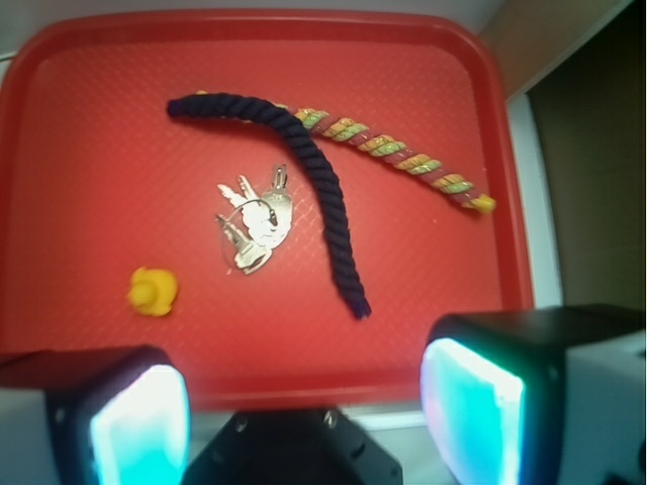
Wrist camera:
the keys at (253, 222) depth (from camera) = 24.1 cm
the spot at (413, 278) camera range = 24.8 cm
the red tray at (82, 91) camera range = 24.4 cm
depth at the spot at (235, 238) = 24.0 cm
est. distance the red tray at (82, 91) to the keys at (253, 222) = 17.1 cm
camera range to the spot at (315, 67) = 26.4 cm
